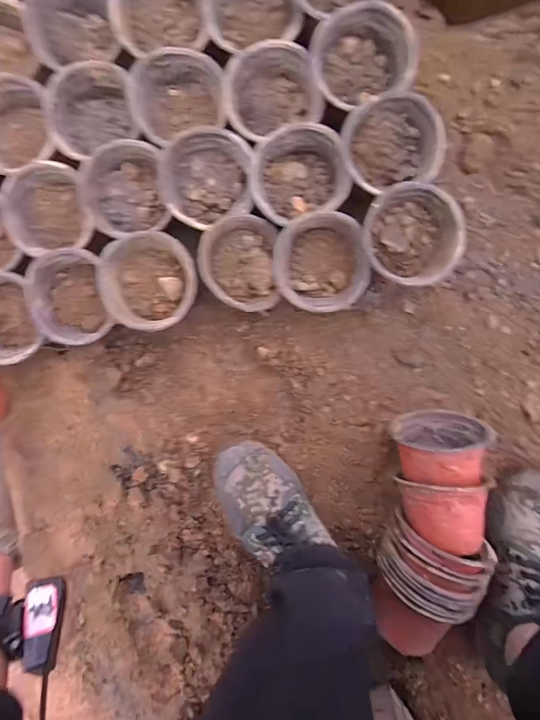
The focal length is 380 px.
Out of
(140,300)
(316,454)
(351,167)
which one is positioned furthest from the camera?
(316,454)

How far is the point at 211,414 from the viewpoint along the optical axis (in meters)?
0.46

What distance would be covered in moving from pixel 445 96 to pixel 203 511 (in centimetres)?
56.3

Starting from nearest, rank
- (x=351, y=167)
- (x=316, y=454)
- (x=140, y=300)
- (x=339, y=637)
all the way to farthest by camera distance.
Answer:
(x=339, y=637) < (x=351, y=167) < (x=140, y=300) < (x=316, y=454)

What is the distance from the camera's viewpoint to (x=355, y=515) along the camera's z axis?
458 mm

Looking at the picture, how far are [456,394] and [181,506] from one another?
0.35 metres

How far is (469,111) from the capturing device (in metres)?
0.43

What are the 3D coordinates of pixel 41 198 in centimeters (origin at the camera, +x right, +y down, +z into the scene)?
(-25.5, -17.9, 42.5)

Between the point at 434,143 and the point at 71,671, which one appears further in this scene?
the point at 71,671

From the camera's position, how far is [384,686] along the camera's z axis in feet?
1.48

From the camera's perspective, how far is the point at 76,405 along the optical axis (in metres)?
0.48

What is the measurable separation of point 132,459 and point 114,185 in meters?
0.33

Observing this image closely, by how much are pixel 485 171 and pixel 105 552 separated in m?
0.65

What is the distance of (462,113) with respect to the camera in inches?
17.24

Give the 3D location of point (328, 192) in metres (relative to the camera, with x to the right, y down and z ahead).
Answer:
(0.063, -0.180, 0.410)

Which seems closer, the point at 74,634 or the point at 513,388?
the point at 513,388

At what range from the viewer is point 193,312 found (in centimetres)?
45.6

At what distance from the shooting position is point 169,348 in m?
0.46

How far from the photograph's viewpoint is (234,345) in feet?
1.53

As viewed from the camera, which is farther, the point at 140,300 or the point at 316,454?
the point at 316,454

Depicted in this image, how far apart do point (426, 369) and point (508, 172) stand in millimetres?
241

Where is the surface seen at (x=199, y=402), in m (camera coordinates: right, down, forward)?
(-0.086, 0.051, 0.464)

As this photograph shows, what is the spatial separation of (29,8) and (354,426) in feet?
1.87
